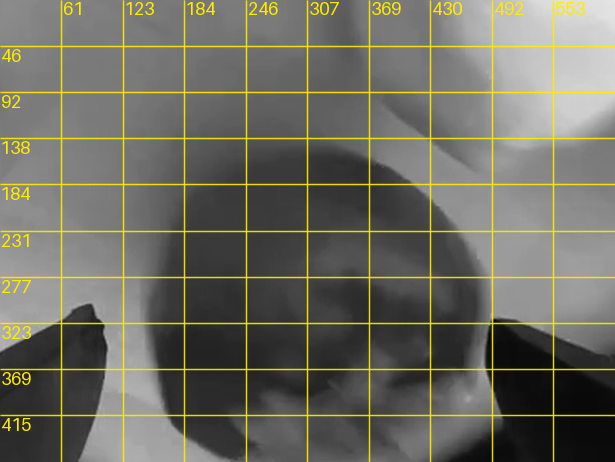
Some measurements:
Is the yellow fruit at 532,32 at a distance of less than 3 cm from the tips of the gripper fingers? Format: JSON {"value": false}
